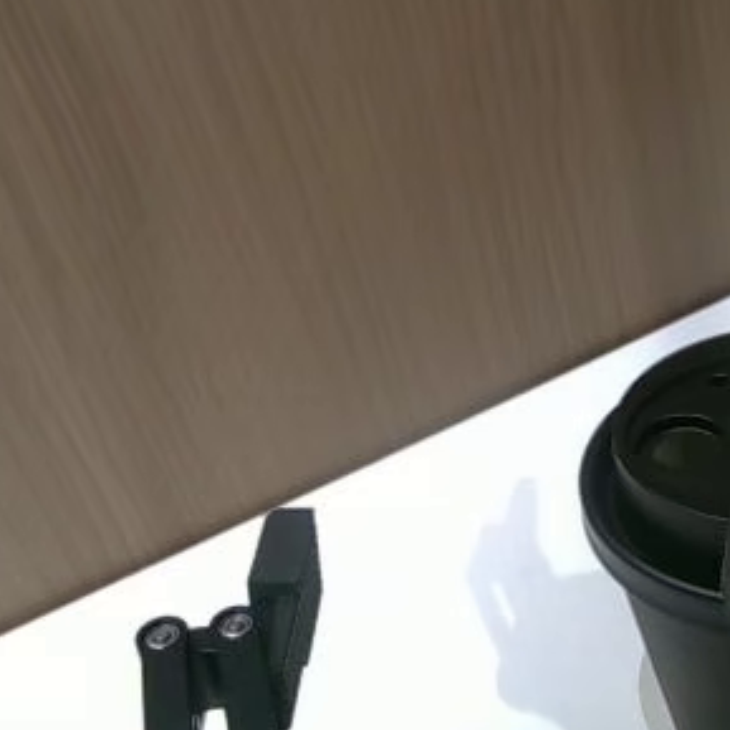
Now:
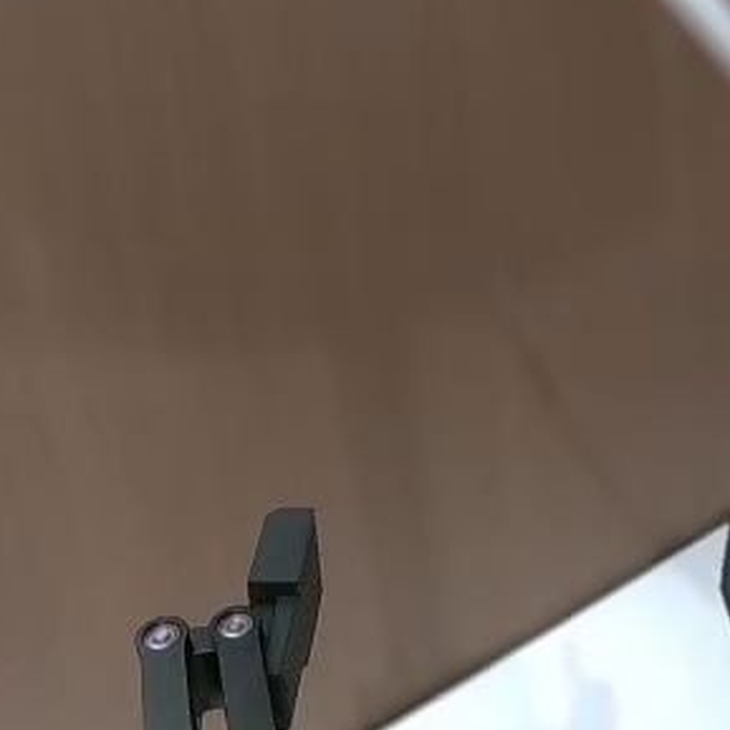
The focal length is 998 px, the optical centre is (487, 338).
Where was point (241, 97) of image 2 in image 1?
out of view
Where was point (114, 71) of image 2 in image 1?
out of view
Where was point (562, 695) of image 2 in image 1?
out of view
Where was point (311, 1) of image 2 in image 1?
out of view
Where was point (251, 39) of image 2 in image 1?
out of view
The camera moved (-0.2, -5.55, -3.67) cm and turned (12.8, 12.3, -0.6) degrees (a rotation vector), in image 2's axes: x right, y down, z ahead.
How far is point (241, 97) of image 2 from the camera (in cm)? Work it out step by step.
Match in image 1: out of view, so can't triangulate
Depth by eye ≈ 32.9 cm
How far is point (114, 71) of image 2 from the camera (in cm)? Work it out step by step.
Match in image 1: out of view, so can't triangulate
Depth by eye ≈ 30.2 cm
